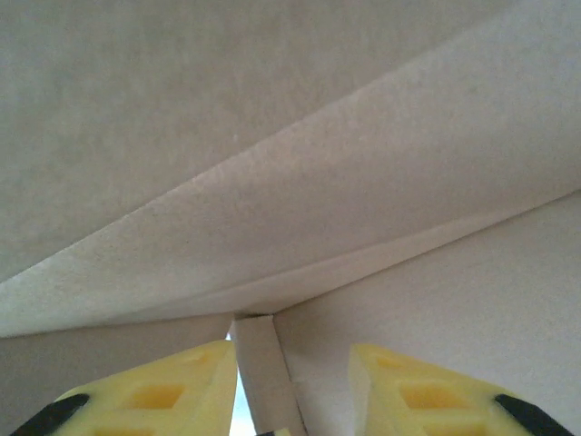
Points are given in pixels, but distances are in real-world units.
distance from the spot at pixel (398, 374) to the spot at pixel (54, 413) is roughly 6.2 cm
Looking through the camera, the spot at pixel (379, 366) is about 7.5 cm away.
From the spot at pixel (368, 414) to the spot at pixel (153, 373) it is 4.4 cm.
As far as I can tell, the spot at pixel (153, 373) is 7.2 cm from the camera.
The spot at pixel (368, 414) appears at a camera distance of 7.2 cm.
In this image, the depth of the spot at pixel (54, 413) is roughly 5.8 cm.
Seen from the camera, the spot at pixel (398, 379) lies at a depth of 7.0 cm.
